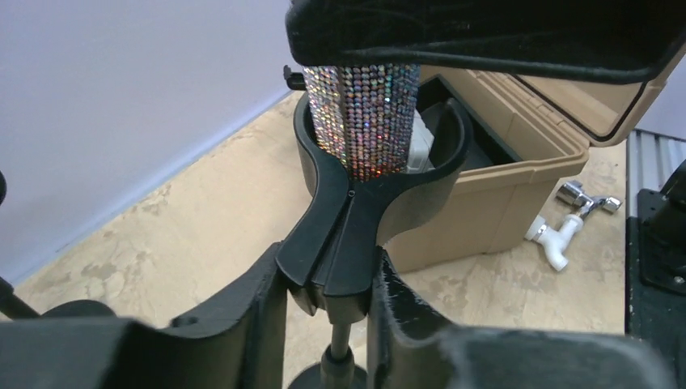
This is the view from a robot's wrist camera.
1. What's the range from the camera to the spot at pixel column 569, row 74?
Roughly 71 mm
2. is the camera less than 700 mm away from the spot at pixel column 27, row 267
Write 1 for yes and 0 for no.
1
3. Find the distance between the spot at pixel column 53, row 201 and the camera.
Roughly 496 mm
